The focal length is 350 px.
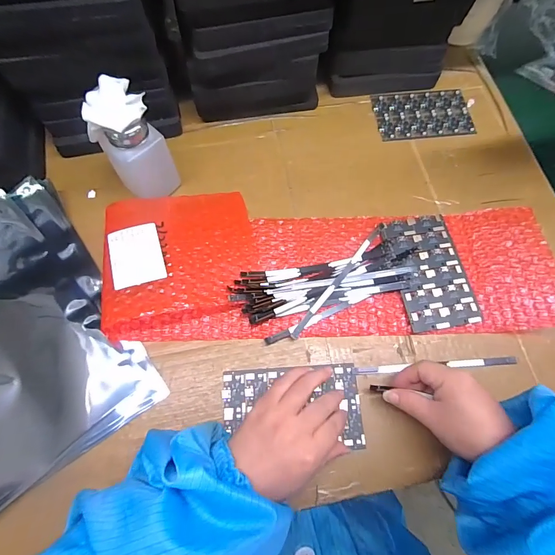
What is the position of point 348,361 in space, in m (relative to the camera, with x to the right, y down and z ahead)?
(0.074, 0.087, 0.358)

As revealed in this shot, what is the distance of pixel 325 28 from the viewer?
0.38 meters

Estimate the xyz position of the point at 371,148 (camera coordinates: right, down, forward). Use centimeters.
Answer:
(12.5, -17.3, 46.2)

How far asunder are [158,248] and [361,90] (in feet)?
1.17

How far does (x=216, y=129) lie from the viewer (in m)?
0.46

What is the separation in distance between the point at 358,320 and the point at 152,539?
255mm

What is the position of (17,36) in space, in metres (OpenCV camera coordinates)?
(-0.232, -0.215, 0.309)

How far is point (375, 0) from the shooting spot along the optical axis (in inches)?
15.18

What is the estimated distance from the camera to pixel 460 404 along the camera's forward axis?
27.9 cm

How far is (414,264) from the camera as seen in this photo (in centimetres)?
39.1

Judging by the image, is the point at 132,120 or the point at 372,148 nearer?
the point at 132,120

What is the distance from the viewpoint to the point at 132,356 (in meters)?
0.35

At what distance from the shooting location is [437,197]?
1.431ft

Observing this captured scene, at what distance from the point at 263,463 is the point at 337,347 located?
0.14 meters

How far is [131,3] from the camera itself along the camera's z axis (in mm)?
310

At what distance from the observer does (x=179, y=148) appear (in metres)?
0.44

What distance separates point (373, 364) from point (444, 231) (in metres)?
0.18

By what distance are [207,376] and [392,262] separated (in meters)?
0.23

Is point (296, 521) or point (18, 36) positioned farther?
point (296, 521)

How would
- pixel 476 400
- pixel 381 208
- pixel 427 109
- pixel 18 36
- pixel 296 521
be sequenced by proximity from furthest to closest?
pixel 427 109, pixel 381 208, pixel 296 521, pixel 18 36, pixel 476 400

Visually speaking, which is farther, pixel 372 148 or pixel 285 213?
pixel 372 148

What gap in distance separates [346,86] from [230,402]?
435 millimetres

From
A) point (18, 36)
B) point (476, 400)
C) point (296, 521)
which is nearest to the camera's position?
point (476, 400)
